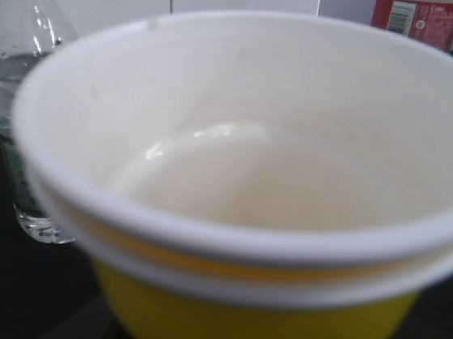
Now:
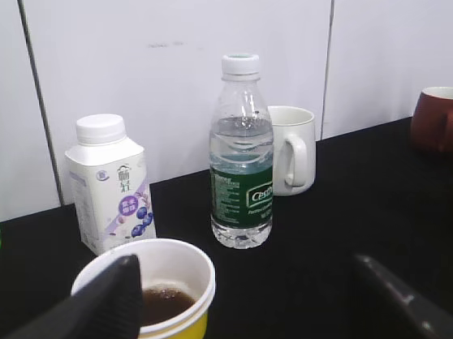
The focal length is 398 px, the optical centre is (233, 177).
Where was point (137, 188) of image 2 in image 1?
out of view
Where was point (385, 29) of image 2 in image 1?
out of view
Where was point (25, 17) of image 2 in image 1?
out of view
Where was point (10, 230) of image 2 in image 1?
out of view
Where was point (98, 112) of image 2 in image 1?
out of view
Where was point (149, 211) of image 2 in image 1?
out of view
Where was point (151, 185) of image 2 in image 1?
out of view
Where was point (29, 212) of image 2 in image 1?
out of view
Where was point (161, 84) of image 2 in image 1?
out of view
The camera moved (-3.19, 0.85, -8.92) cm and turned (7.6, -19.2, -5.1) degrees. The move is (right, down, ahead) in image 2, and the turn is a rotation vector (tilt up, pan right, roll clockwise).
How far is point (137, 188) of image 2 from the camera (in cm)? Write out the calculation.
In image 1: out of view, so can't triangulate
Depth by eye: about 35.8 cm
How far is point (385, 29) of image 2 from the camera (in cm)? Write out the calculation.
In image 1: out of view, so can't triangulate
Depth by eye: about 65.1 cm
